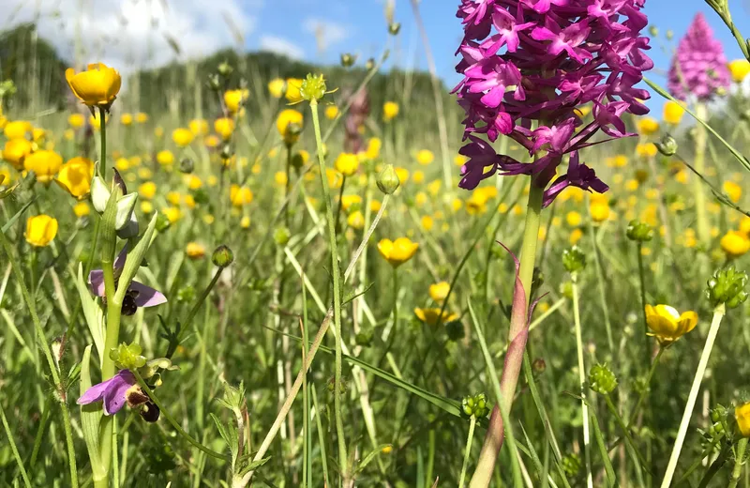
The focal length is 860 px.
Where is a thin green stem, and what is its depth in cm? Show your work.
Pixel: (336, 287)
Edge pixels: (313, 99), (344, 479)
Size in the image = sqrt((344 - 313)^2 + (479 - 99)^2) = 381 px
Actual size ≈ 14.1 cm
Distance from the camera = focal length * actual size / size in the image = 860 * 14.1 / 381 = 31.8 cm
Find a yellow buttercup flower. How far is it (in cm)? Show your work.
Pixel: (95, 84)
Edge pixels: (66, 79), (119, 89)
Size in the image = sqrt((119 - 66)^2 + (89 - 79)^2) = 54 px
Actual size ≈ 2.2 cm
Distance from the camera = focal length * actual size / size in the image = 860 * 2.2 / 54 = 35.0 cm
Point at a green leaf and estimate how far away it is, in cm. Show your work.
Pixel: (91, 420)
Edge pixels: (86, 346), (97, 480)
Size in the image = sqrt((97 - 86)^2 + (480 - 346)^2) = 134 px
Actual size ≈ 4.6 cm
Distance from the camera = focal length * actual size / size in the image = 860 * 4.6 / 134 = 29.5 cm
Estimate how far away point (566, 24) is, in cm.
31.3
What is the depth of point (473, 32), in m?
0.330
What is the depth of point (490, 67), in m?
0.316
